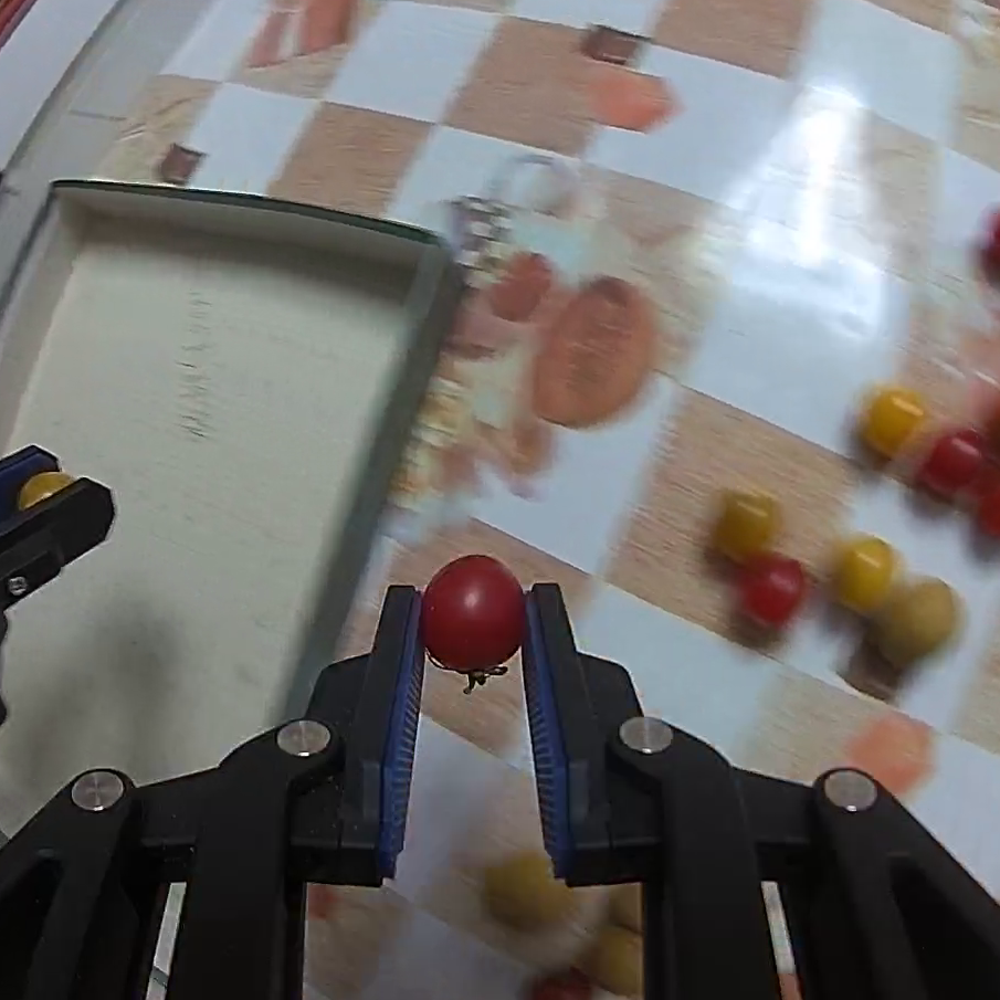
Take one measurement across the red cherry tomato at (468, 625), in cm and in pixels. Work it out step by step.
True size ≈ 2.1 cm
Endpoints: (447, 668), (500, 562)
Size in the image = √((500 - 447)² + (668 - 562)²) = 119 px
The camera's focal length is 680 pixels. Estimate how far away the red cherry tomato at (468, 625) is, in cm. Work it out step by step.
Depth = focal length · true size / size in the image = 680 · 2.1 / 119 = 12.0 cm
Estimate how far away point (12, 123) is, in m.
1.127
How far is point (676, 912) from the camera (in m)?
0.047
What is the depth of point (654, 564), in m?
0.198
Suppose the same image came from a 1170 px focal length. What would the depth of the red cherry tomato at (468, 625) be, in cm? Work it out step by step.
Depth = focal length · true size / size in the image = 1170 · 2.1 / 119 = 20.6 cm
